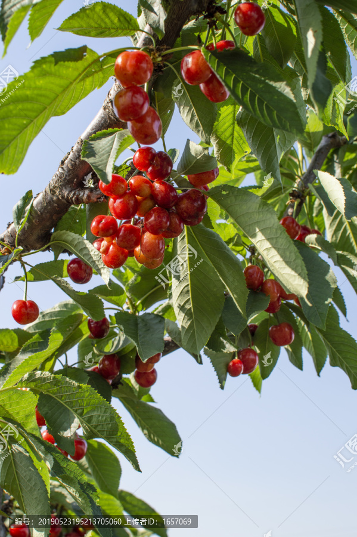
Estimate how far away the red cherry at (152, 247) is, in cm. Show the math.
Opposite edges: (150, 233), (150, 260)
Physical span ≈ 2.0 cm
Apparent span = 260 - 233 = 27 px
Focal length ≈ 1260 px
Distance = focal length * physical span / apparent span = 1260 * 2.0 / 27 = 93.3 cm
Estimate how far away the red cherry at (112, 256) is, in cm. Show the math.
Opposite edges: (122, 248), (107, 267)
Physical span ≈ 1.8 cm
Apparent span = sqrt((122 - 107)^2 + (267 - 248)^2) = 24 px
Distance = focal length * physical span / apparent span = 1260 * 1.8 / 24 = 94.5 cm
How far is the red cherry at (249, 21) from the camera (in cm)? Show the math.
Opposite edges: (249, 2), (249, 35)
Physical span ≈ 2.4 cm
Apparent span = 35 - 2 = 33 px
Distance = focal length * physical span / apparent span = 1260 * 2.4 / 33 = 91.6 cm
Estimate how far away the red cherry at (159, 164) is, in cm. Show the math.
Opposite edges: (167, 153), (152, 180)
Physical span ≈ 2.2 cm
Apparent span = sqrt((167 - 152)^2 + (180 - 153)^2) = 31 px
Distance = focal length * physical span / apparent span = 1260 * 2.2 / 31 = 89.4 cm
